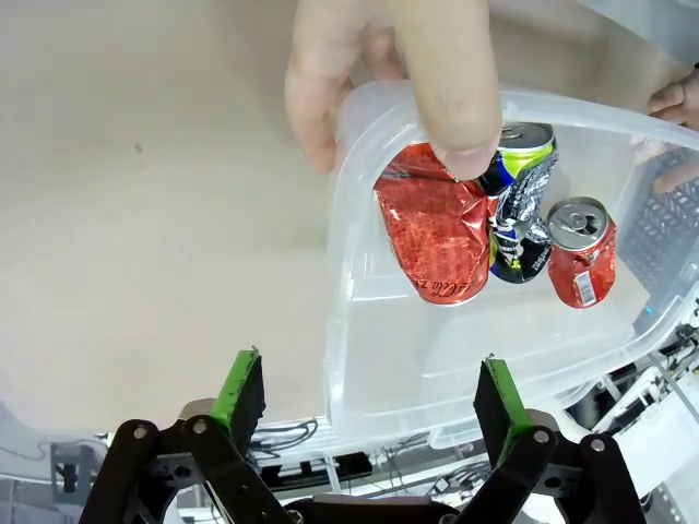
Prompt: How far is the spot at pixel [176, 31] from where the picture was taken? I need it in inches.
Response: The camera is 8.8 in from the spot at pixel [176, 31].

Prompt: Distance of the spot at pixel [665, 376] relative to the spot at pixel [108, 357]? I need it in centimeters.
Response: 200.4 cm

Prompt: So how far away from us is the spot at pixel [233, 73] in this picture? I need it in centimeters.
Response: It's about 25.6 cm away.

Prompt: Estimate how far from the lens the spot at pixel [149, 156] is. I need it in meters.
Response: Estimated at 0.276 m.

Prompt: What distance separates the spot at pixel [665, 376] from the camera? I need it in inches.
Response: Looks like 52.9 in.

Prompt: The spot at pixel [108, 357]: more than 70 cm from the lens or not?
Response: No

